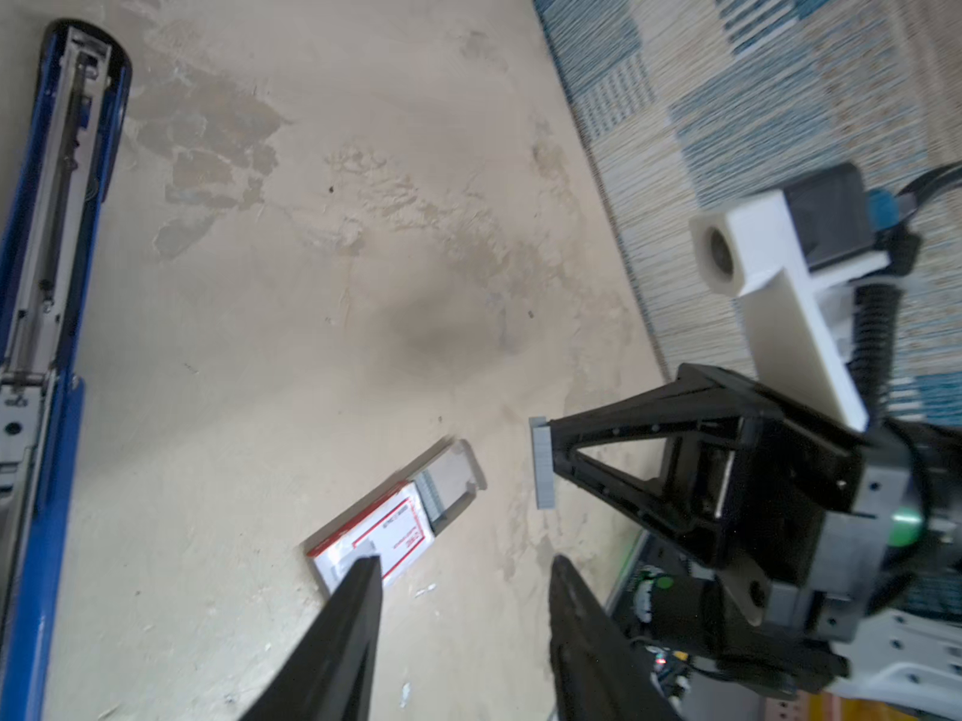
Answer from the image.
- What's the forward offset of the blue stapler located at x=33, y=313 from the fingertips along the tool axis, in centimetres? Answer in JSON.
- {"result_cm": 7.3}
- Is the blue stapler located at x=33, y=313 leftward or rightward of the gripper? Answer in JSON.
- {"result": "left"}
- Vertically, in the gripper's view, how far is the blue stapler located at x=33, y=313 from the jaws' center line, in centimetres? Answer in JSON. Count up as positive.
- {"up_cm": 3.4}
